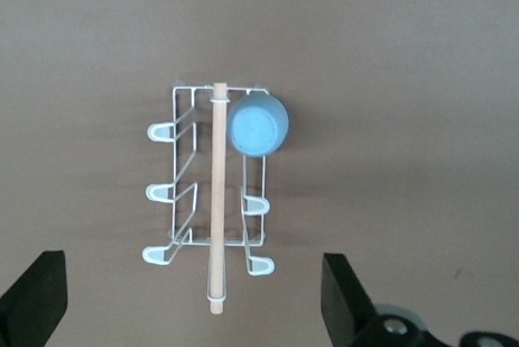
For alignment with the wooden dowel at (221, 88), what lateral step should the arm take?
Right 1.0 cm.
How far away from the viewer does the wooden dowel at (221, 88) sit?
About 44.1 cm.
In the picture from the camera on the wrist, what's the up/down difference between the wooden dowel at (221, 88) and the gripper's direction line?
Up 6.5 cm.
